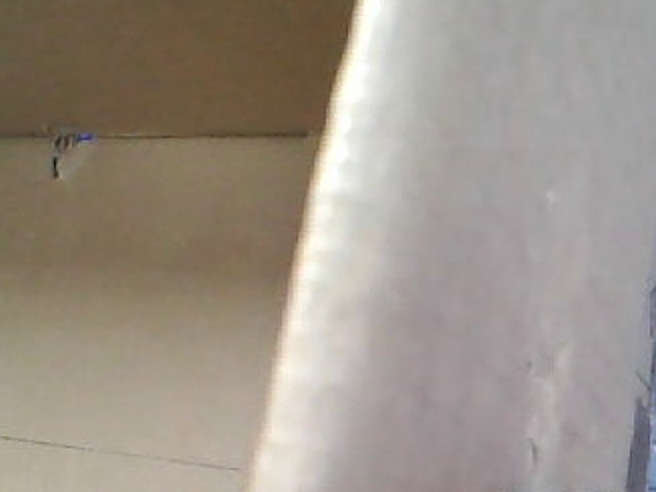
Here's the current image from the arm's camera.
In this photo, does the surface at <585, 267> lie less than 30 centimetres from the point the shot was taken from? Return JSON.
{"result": true}

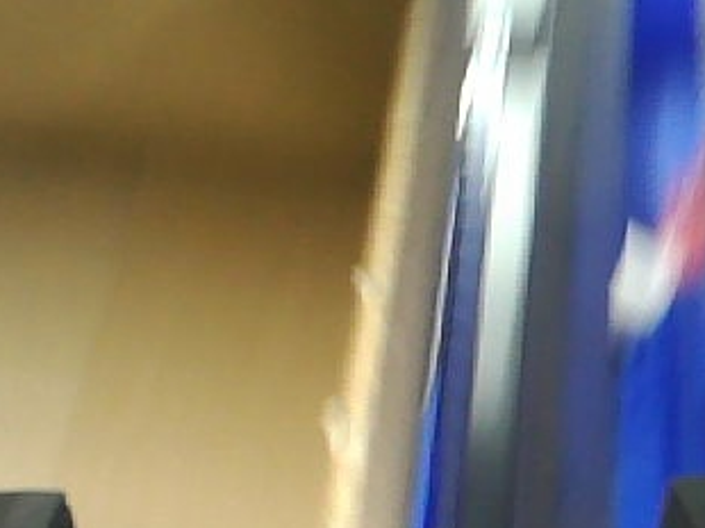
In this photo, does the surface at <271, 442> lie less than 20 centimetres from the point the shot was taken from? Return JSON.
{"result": false}

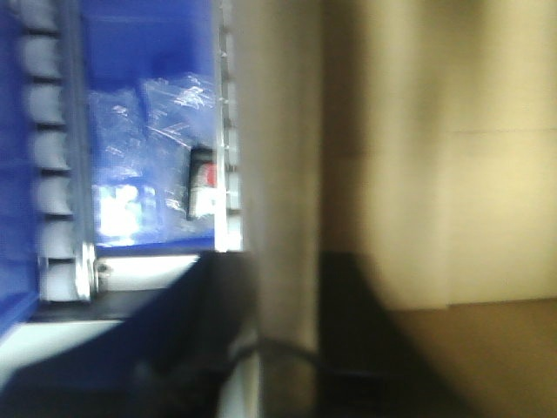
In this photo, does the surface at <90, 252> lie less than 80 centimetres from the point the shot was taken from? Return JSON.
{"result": true}

